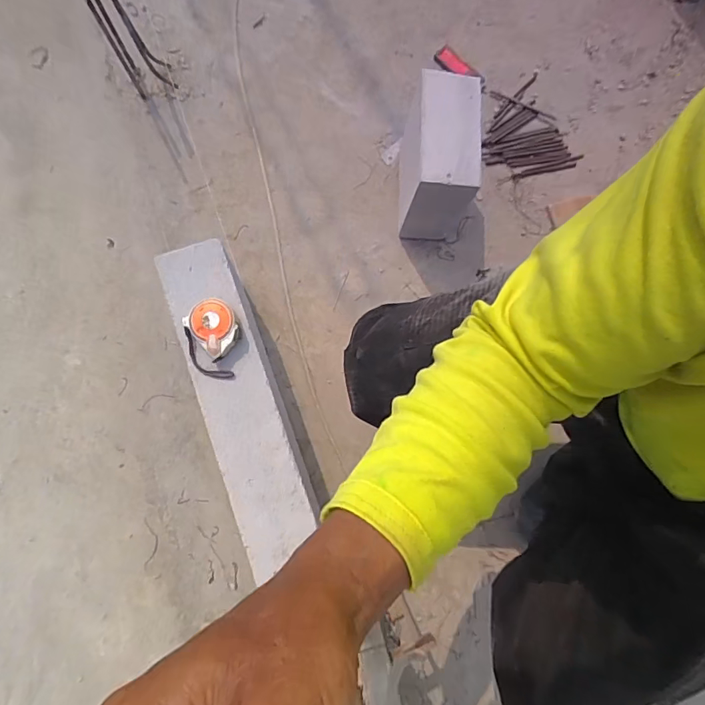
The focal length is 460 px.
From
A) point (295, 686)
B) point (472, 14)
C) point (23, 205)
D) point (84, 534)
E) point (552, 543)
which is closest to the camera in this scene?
point (295, 686)

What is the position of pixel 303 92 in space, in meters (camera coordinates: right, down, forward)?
(-0.103, -0.554, 0.961)

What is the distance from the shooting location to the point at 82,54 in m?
0.965

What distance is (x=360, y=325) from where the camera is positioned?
54.4cm

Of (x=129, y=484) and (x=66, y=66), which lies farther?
(x=66, y=66)

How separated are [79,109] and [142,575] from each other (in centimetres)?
93.4

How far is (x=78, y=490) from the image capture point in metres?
0.842

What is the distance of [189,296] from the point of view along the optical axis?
0.670 meters

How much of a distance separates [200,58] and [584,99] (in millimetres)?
842

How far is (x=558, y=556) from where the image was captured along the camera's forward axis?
53.3 cm

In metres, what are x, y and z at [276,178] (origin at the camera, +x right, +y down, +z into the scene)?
(-0.152, -0.353, 0.918)

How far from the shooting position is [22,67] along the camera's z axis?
0.992 meters

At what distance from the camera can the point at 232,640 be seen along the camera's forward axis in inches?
5.65

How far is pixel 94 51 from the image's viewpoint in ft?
3.162

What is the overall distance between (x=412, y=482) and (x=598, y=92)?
1144mm

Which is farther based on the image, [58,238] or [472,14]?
[472,14]

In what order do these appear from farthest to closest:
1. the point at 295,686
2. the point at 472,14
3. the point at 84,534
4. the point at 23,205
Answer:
the point at 472,14 → the point at 23,205 → the point at 84,534 → the point at 295,686

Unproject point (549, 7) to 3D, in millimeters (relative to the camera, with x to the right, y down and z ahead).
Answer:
(450, -789, 1022)

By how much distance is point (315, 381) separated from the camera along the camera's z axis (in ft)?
2.855

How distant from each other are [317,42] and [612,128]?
67.3 centimetres

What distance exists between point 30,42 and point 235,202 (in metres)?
0.612

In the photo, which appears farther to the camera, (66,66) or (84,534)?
(66,66)

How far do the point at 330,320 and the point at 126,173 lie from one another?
514 mm
